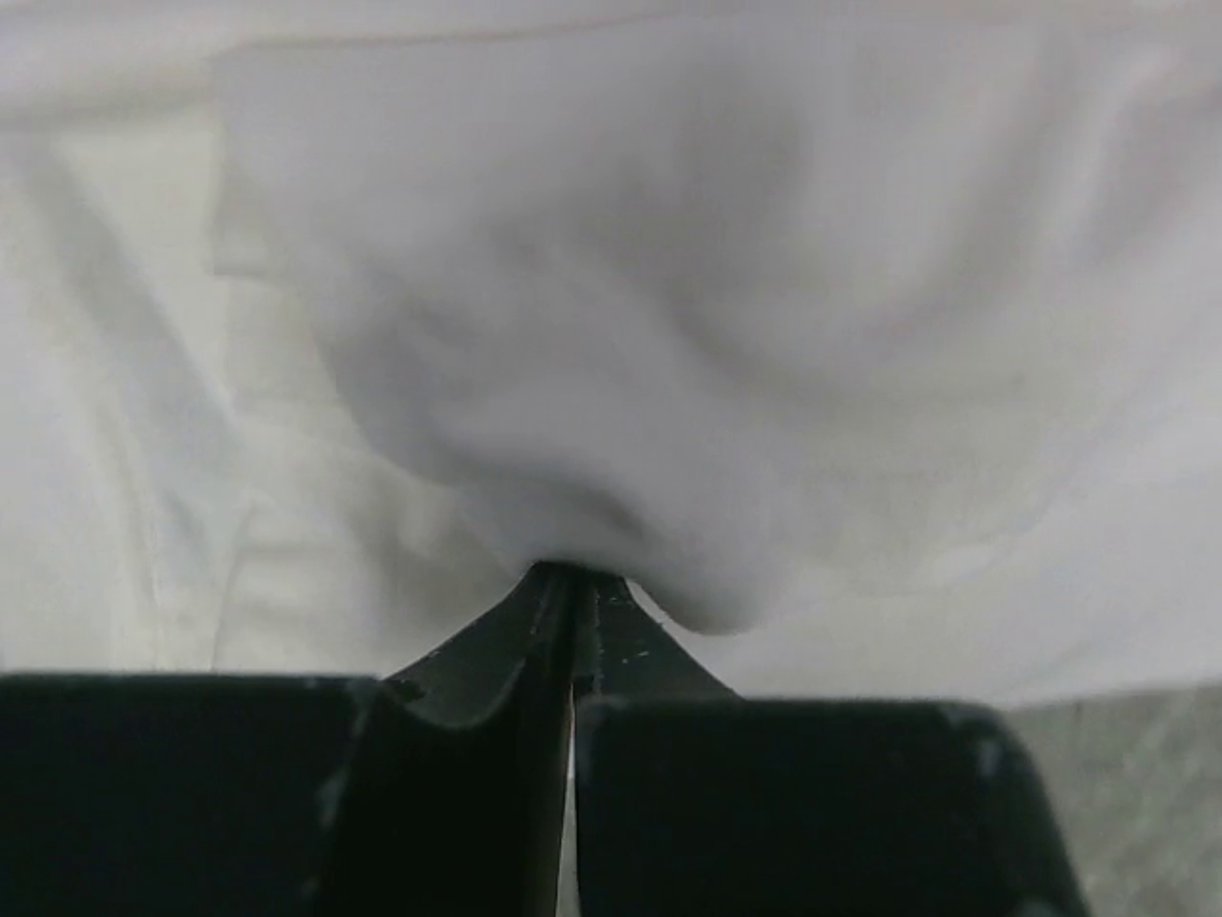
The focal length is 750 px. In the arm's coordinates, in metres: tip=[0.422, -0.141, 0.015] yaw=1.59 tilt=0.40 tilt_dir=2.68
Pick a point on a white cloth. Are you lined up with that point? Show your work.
White cloth: pixel (804, 319)
Spot straight below the gripper: (577, 547)
Offset right in the image: about 0.041 m
Offset up in the image: about 0.046 m
Image right, in the arm's axes = (cos(yaw), sin(yaw)) = (cos(1.59), sin(1.59)) = (-0.019, 1.000)
Image up, in the arm's axes = (-sin(yaw), cos(yaw)) = (-1.000, -0.019)
Move = offset right * image right + offset up * image up = 0.041 * (-0.019, 1.000) + 0.046 * (-1.000, -0.019) = (-0.047, 0.040) m
Target = tip + move = (0.422, -0.141) + (-0.047, 0.040) = (0.375, -0.101) m
Length of the move = sqrt((-0.047)^2 + 0.040^2) = 0.062 m
Lined up (within 0.02 m)? 0.062 >= 0.02, so no
